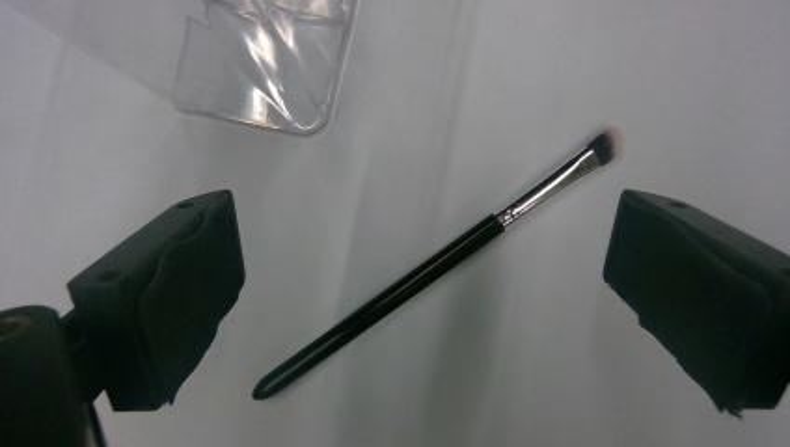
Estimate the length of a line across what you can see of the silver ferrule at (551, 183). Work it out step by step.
Real size: about 4.2 cm
Edge pixels: (500, 218), (596, 154)
Size in pixels = sqrt((596 - 500)^2 + (218 - 154)^2) = 115 px
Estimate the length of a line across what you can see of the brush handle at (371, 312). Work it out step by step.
Real size: about 10.7 cm
Edge pixels: (253, 397), (499, 221)
Size in pixels = sqrt((499 - 253)^2 + (397 - 221)^2) = 302 px
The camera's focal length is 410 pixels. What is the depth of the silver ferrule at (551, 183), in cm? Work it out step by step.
Depth = focal length * real size / size in pixels = 410 * 4.2 / 115 = 15.0 cm
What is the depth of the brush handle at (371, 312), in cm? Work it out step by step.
Depth = focal length * real size / size in pixels = 410 * 10.7 / 302 = 14.5 cm
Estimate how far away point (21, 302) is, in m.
0.149
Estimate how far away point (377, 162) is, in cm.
14.8
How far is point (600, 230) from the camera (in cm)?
14.4
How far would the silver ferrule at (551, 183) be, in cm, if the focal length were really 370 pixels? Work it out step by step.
Depth = focal length * real size / size in pixels = 370 * 4.2 / 115 = 13.5 cm
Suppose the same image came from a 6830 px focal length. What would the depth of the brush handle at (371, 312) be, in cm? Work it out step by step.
Depth = focal length * real size / size in pixels = 6830 * 10.7 / 302 = 242.0 cm
